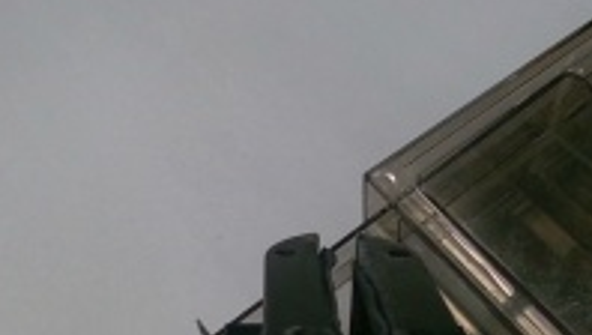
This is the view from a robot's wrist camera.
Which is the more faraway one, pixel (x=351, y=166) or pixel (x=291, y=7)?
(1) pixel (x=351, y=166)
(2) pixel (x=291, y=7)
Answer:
(2)
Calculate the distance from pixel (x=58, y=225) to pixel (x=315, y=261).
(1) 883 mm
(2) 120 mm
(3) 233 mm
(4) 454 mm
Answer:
(3)
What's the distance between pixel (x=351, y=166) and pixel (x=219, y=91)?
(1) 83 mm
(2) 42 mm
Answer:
(1)
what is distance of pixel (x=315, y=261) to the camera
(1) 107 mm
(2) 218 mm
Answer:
(1)
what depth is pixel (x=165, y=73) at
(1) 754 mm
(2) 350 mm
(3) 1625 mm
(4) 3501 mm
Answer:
(2)
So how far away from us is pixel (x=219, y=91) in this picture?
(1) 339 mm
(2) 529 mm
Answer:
(1)
